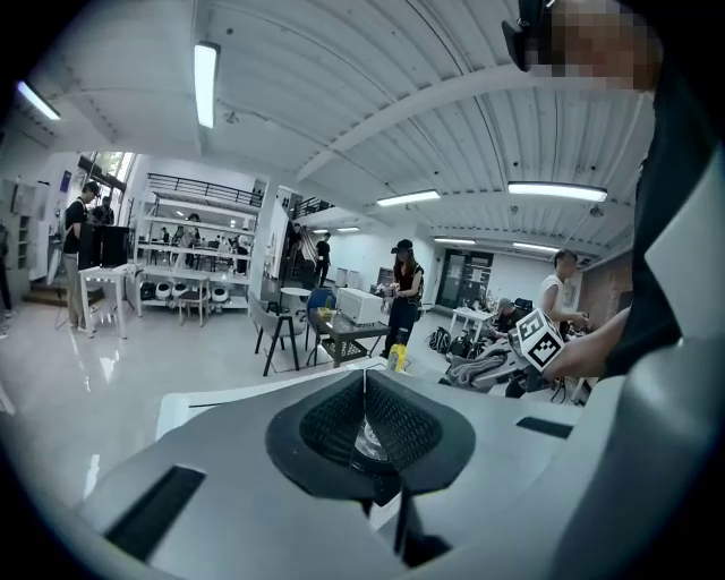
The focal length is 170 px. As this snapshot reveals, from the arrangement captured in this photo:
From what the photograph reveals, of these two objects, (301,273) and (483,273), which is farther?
(483,273)

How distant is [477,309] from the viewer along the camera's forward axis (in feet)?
12.106

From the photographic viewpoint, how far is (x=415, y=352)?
2870 mm

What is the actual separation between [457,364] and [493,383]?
85 mm

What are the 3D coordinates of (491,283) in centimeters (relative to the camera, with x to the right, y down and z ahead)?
(416.6, -10.8, 485.1)

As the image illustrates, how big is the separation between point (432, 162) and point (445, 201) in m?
1.098

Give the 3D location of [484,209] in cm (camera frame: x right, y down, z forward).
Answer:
(266.3, -173.1, 313.3)

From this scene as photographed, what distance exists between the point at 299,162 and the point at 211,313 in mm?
3202

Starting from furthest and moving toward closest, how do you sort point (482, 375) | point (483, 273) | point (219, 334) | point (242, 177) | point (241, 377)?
1. point (242, 177)
2. point (483, 273)
3. point (219, 334)
4. point (241, 377)
5. point (482, 375)

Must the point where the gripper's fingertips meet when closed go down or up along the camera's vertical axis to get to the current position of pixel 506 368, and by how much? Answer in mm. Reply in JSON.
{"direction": "down", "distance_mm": 100}

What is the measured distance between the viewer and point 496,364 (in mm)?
274

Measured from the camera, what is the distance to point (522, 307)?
2.656 m

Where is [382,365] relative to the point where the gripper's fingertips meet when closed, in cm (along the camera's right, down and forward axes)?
(7.4, 29.4, 60.5)

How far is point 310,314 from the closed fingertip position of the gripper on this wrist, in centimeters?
172.8

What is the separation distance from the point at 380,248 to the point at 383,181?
2.478m

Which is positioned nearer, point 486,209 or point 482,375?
point 482,375

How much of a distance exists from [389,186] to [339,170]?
1.078 m

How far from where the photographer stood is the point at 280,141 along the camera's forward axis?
2103mm

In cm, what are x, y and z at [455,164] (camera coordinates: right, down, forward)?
(141.8, -188.6, 211.4)

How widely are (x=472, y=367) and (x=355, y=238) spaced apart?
5.967m

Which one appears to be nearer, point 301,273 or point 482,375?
point 482,375

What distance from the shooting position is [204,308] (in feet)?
7.279

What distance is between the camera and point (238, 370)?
140.5cm

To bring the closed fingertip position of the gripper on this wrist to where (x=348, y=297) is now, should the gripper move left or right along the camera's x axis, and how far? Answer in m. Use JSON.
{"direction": "left", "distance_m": 0.163}

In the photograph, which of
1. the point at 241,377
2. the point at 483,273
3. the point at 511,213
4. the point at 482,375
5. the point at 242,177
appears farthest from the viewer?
the point at 242,177

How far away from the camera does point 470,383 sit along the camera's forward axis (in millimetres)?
291

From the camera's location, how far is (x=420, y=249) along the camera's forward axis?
5.142 meters
